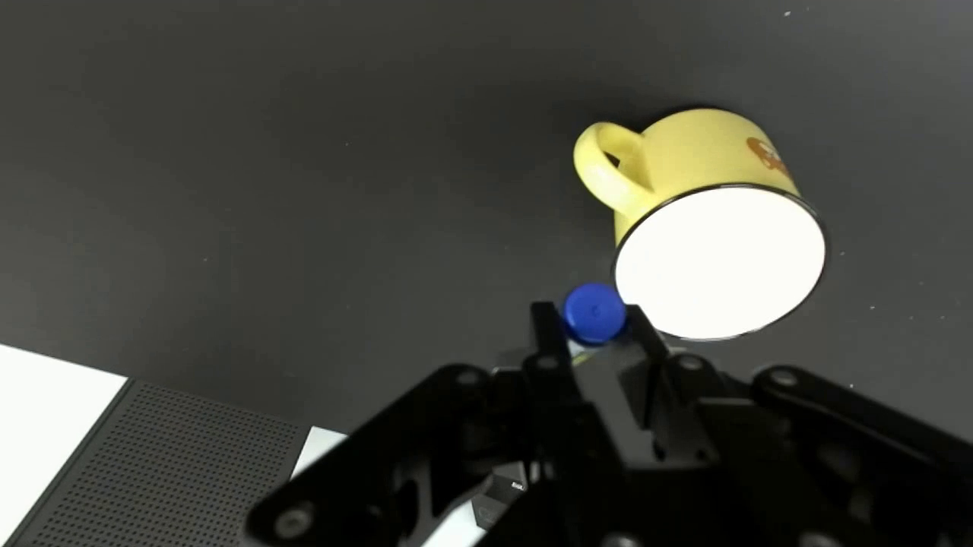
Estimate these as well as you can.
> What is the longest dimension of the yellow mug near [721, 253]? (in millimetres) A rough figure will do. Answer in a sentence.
The longest side of the yellow mug near [721, 253] is approximately 115 mm.
